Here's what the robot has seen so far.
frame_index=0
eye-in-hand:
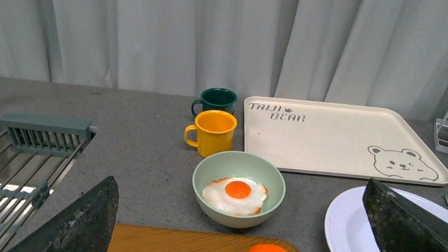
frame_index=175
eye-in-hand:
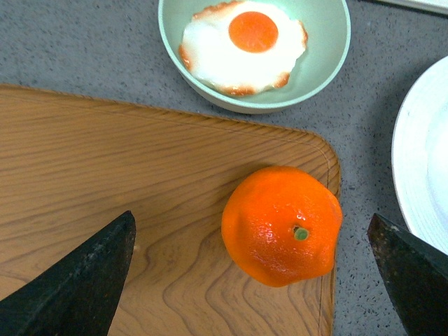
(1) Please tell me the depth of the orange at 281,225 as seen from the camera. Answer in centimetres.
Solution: 15.3
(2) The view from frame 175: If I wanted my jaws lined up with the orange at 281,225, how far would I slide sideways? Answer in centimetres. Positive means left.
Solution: -2.2
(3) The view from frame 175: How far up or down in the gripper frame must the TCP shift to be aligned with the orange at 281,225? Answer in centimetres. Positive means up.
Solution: -3.5
